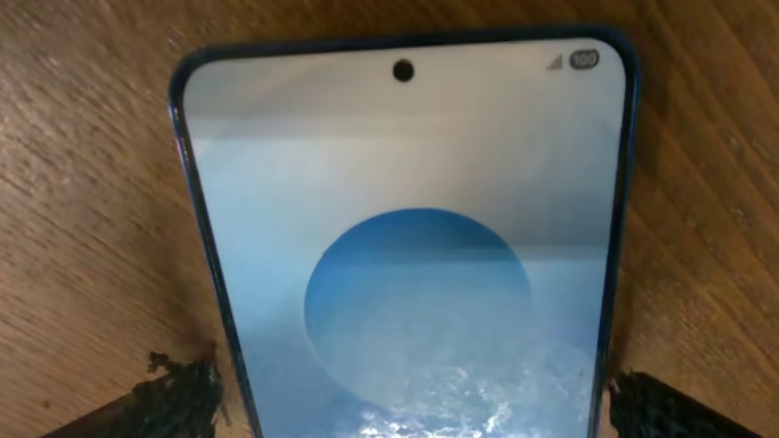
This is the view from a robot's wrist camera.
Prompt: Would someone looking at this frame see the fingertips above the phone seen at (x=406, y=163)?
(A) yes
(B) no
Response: (B) no

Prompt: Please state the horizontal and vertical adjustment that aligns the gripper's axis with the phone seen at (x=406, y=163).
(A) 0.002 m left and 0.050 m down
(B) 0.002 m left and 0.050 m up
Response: (B) 0.002 m left and 0.050 m up

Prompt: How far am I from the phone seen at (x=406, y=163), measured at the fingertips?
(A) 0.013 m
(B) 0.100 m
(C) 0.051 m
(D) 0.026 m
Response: (C) 0.051 m

